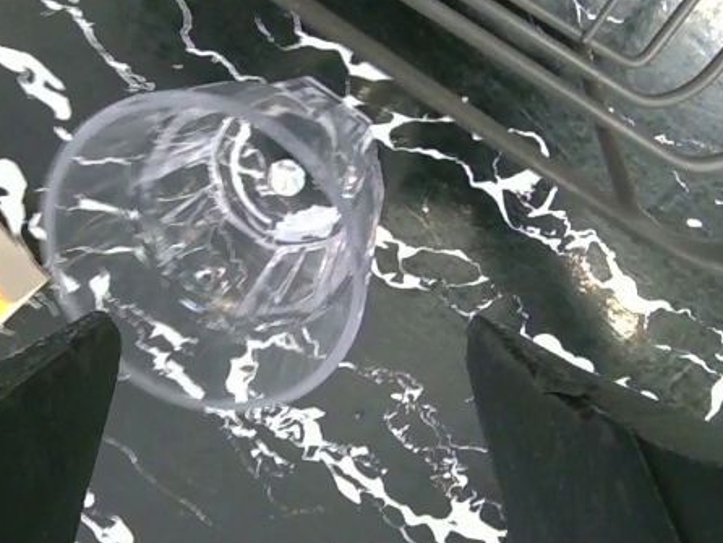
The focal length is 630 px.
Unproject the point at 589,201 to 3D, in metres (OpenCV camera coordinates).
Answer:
(0.075, -0.023, 0.216)

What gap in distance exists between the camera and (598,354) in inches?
9.40

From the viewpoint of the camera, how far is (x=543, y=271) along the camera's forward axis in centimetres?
22.9

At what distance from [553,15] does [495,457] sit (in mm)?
134

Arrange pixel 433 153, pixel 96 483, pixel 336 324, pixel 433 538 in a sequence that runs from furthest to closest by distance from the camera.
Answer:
pixel 96 483, pixel 433 538, pixel 433 153, pixel 336 324

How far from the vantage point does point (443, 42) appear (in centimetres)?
20.3

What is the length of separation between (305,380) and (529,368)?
0.196ft

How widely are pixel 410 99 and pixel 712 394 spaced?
150 mm

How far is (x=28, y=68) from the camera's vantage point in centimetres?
23.1

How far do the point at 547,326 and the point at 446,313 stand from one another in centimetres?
3.6

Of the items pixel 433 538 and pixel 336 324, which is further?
pixel 433 538

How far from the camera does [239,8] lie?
208 mm

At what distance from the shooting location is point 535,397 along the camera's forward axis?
0.11 meters

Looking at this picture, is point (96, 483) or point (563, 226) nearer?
point (563, 226)

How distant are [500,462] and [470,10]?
5.39 inches

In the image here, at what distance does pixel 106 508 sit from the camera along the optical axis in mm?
327

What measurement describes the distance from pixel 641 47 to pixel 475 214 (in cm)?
7.1

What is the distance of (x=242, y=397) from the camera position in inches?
6.49

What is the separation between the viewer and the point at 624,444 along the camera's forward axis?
0.276 feet

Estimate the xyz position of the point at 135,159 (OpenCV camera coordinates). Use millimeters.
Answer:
(-64, -32, 174)

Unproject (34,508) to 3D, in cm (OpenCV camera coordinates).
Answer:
(-5.4, 3.9, 10.0)

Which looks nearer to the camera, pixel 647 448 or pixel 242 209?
pixel 647 448

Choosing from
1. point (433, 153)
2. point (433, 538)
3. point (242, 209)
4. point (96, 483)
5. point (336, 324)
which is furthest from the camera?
point (96, 483)
